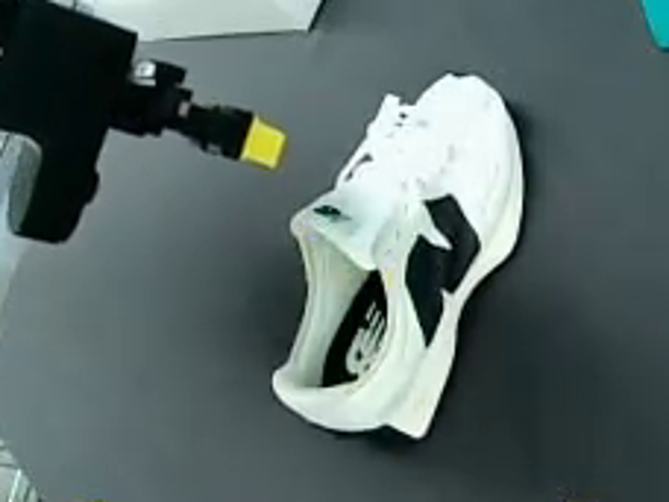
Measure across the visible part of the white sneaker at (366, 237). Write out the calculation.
Actual size: about 13.3 cm
Endpoints: (307, 209), (474, 288)
Apparent size = sqrt((474 - 307)^2 + (288 - 209)^2) = 185 px
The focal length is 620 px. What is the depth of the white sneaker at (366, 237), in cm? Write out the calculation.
Depth = focal length * actual size / apparent size = 620 * 13.3 / 185 = 44.6 cm
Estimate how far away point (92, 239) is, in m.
0.82
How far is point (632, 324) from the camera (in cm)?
38.5
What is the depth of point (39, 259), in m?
0.91
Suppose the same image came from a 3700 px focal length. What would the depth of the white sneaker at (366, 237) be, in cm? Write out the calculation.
Depth = focal length * actual size / apparent size = 3700 * 13.3 / 185 = 266.0 cm
